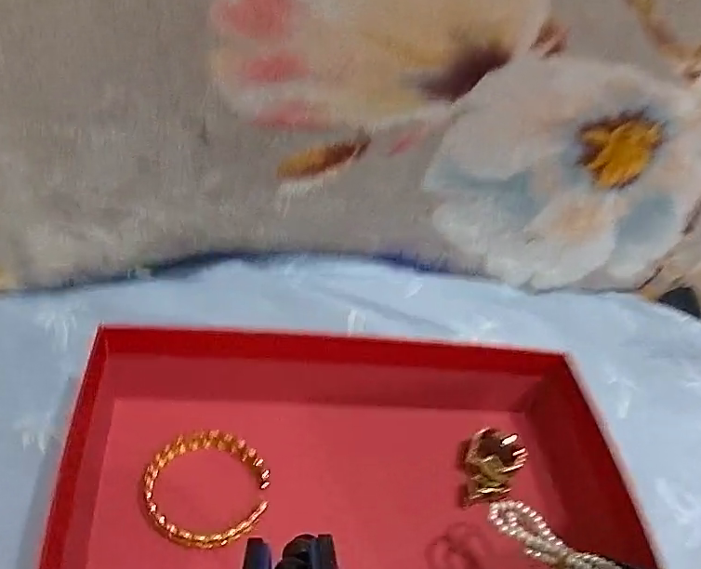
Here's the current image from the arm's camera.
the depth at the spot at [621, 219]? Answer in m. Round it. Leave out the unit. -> 0.40
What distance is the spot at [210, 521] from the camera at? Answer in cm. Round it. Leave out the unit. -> 22
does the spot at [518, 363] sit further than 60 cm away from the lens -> no
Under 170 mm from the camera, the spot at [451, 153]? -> no
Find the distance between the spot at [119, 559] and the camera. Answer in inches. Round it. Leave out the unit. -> 8
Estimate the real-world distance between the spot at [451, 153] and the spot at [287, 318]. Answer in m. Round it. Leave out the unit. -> 0.14
